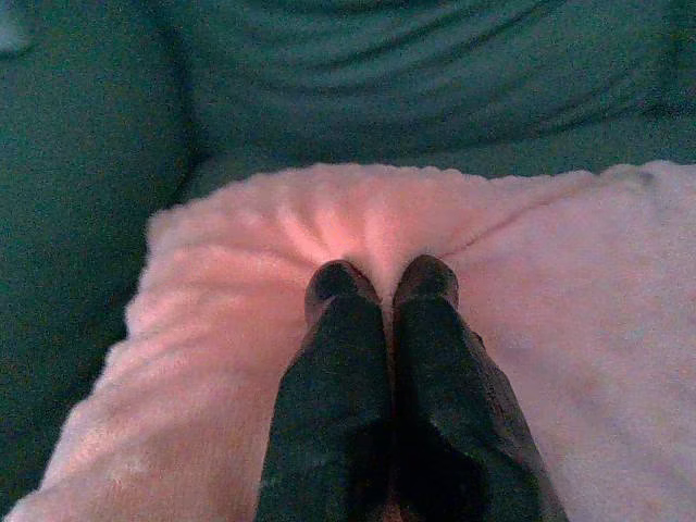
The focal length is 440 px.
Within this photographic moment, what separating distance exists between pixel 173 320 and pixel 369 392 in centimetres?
7.0

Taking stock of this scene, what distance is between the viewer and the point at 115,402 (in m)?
0.089

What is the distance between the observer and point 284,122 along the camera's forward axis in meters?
0.412

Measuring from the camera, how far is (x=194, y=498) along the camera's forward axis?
0.068 meters

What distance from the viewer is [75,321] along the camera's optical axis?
0.932ft

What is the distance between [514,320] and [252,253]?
0.070 meters

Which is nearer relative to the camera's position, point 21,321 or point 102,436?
point 102,436

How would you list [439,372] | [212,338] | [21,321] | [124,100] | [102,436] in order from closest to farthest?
[439,372] → [102,436] → [212,338] → [21,321] → [124,100]

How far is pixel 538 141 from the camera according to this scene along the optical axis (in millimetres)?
431

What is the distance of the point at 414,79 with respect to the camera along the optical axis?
0.386m

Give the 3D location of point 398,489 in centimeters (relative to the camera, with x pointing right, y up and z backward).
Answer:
(0.7, -3.3, -6.5)

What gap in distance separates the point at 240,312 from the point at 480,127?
371 millimetres

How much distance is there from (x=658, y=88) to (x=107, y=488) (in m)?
0.545

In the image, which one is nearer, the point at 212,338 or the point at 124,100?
the point at 212,338

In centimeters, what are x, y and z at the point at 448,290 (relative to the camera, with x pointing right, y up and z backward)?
(1.8, -0.6, -8.3)

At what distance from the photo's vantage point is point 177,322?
0.357 ft

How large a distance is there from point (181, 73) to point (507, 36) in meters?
0.301

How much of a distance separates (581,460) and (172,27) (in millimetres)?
451

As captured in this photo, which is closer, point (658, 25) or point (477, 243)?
point (477, 243)

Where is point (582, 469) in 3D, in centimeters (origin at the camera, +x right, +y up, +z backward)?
(4.1, -3.7, -7.9)

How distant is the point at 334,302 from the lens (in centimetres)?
7.4

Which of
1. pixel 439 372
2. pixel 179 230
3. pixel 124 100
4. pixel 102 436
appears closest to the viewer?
pixel 439 372

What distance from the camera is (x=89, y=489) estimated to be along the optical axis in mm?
71
